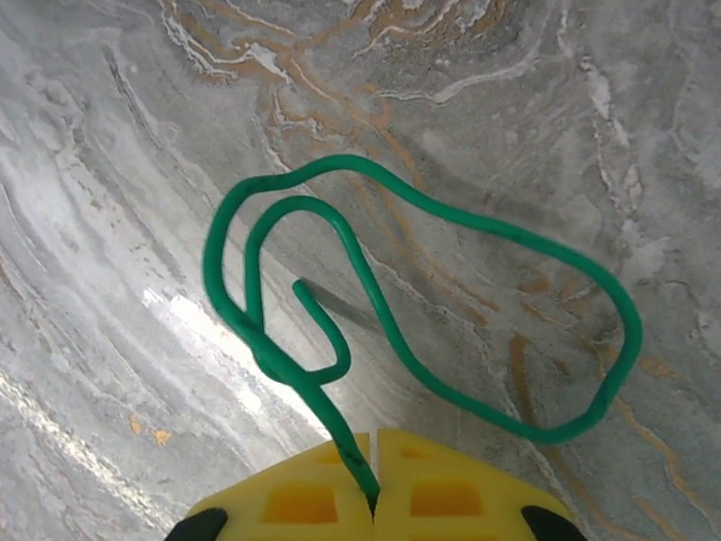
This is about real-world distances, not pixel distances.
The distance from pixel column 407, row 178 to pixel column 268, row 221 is 3.0cm.
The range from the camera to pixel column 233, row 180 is 10.3cm.
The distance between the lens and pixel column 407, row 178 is 9.5cm.
